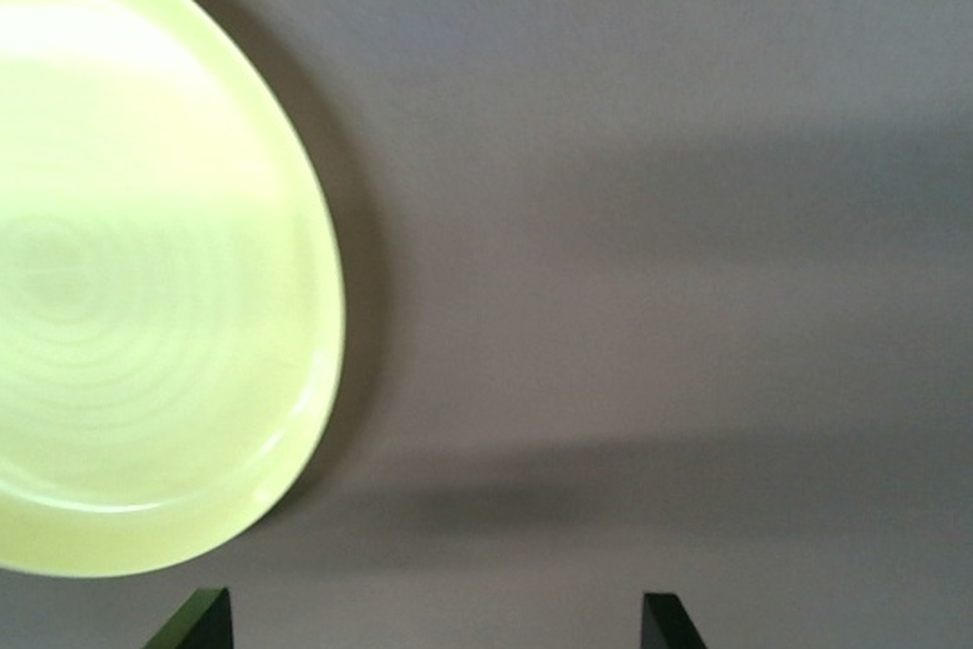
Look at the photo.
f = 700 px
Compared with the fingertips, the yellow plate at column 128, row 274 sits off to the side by 9.1 centimetres to the left.
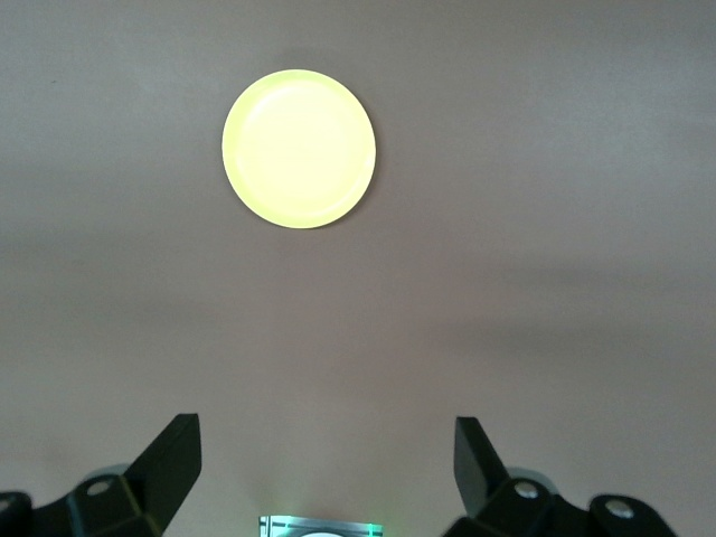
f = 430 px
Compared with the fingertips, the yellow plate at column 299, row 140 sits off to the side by 6.1 centimetres to the left.
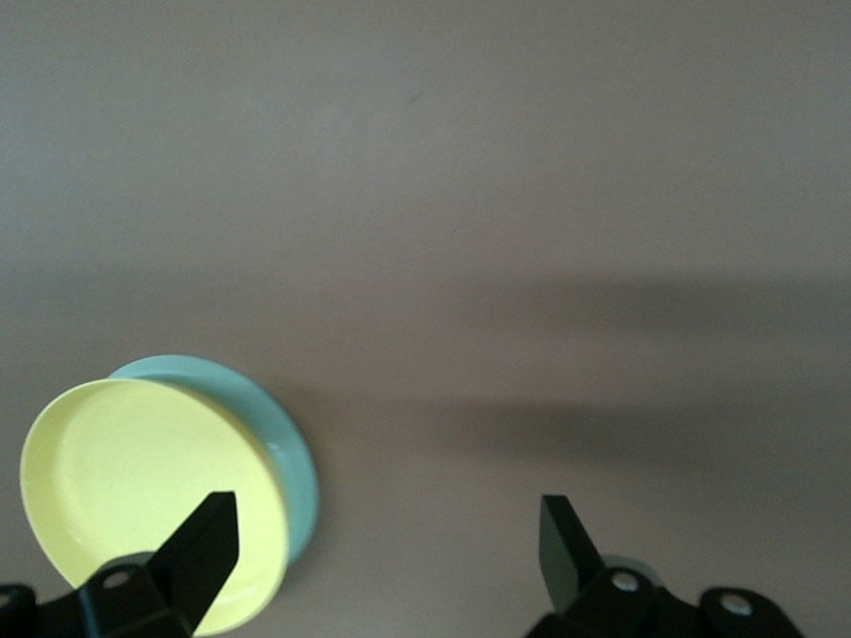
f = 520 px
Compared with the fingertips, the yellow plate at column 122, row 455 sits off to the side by 18.9 centimetres to the left.
